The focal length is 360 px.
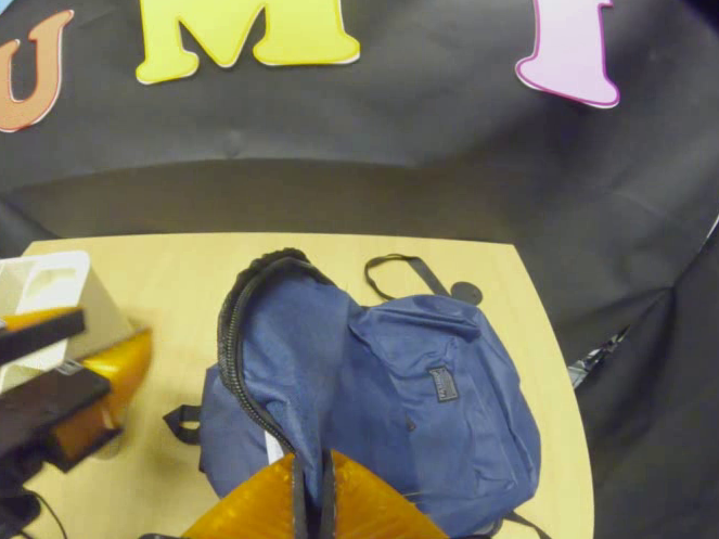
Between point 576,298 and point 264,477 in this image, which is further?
point 576,298

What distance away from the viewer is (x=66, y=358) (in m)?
0.229

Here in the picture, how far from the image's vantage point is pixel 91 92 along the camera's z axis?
1.232 ft

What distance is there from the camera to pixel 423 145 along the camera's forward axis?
1.527ft

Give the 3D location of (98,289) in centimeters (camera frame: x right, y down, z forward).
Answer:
(-28.3, 1.6, 30.3)

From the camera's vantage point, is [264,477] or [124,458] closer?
[264,477]

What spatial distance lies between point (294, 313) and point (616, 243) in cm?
64.8

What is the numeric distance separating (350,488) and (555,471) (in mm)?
365

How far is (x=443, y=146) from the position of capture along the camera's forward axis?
1.521ft

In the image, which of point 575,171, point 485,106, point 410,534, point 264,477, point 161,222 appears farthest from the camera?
point 161,222

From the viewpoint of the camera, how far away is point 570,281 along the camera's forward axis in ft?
2.071

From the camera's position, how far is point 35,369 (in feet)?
0.668

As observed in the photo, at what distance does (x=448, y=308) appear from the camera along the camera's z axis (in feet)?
1.412

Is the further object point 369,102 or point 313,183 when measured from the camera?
point 313,183

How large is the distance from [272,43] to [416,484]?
0.612 m

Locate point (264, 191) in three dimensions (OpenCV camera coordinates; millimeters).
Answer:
(-149, -145, 534)

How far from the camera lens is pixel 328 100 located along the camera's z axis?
42.9 centimetres

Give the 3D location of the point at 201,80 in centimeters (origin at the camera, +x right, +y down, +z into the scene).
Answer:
(-21.6, -32.2, 40.2)

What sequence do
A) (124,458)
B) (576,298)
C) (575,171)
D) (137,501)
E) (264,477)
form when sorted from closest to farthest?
(264,477) → (137,501) → (124,458) → (575,171) → (576,298)

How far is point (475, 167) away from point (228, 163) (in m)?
0.372

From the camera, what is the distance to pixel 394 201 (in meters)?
0.547

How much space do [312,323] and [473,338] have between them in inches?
11.23

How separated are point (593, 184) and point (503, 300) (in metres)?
0.278
